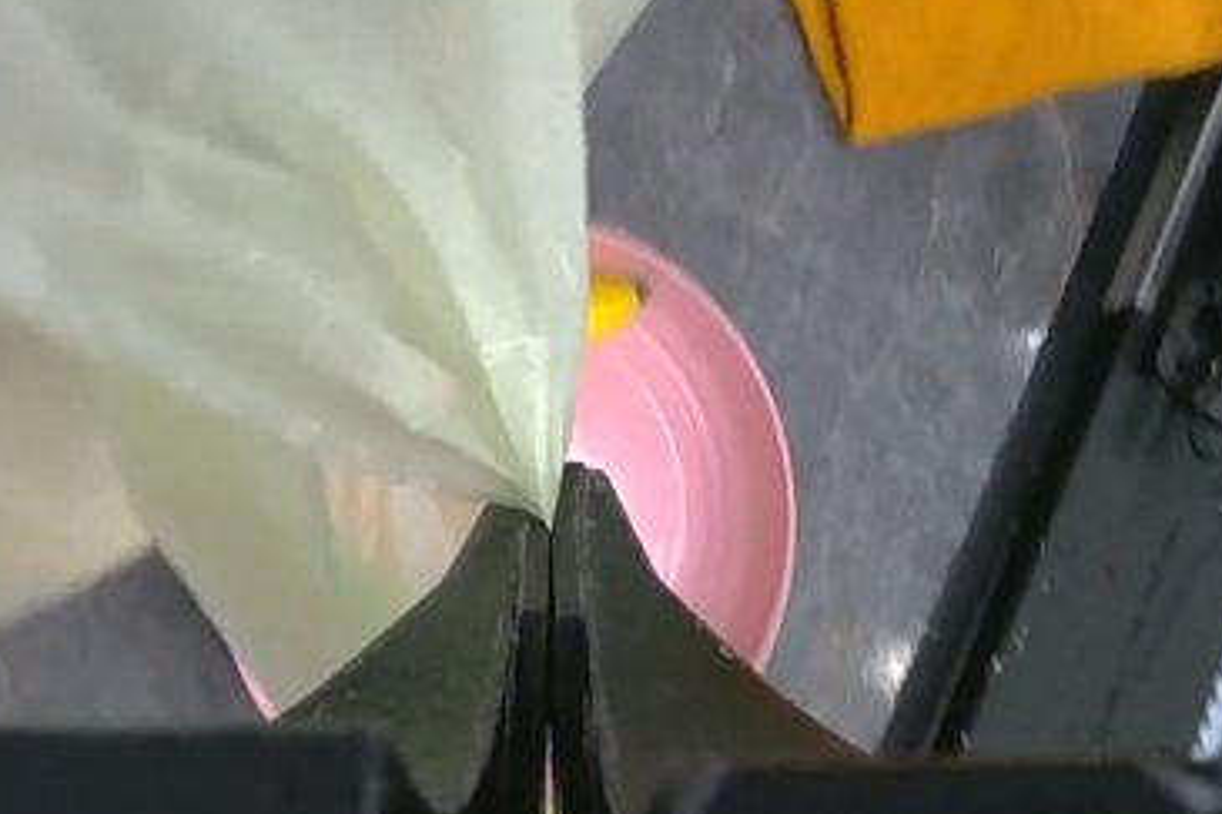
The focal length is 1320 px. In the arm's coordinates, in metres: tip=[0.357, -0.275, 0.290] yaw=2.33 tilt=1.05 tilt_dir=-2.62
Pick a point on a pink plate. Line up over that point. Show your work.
Pink plate: at (677, 420)
Spot straight below the gripper: (231, 496)
Gap right in the image: about 0.153 m
Gap up in the image: about 0.026 m
Image right, in the arm's axes = (cos(yaw), sin(yaw)) = (cos(2.33), sin(2.33)) = (-0.688, 0.725)
Image up, in the arm's axes = (-sin(yaw), cos(yaw)) = (-0.725, -0.688)
Move = gap right * image right + gap up * image up = 0.153 * (-0.688, 0.725) + 0.026 * (-0.725, -0.688) = (-0.124, 0.093) m
Goal = tip + move = (0.357, -0.275) + (-0.124, 0.093) = (0.233, -0.182) m
Distance to move = sqrt((-0.124)^2 + 0.093^2) = 0.155 m
Already lined up (within 0.02 m)? 0.155 >= 0.02, so no
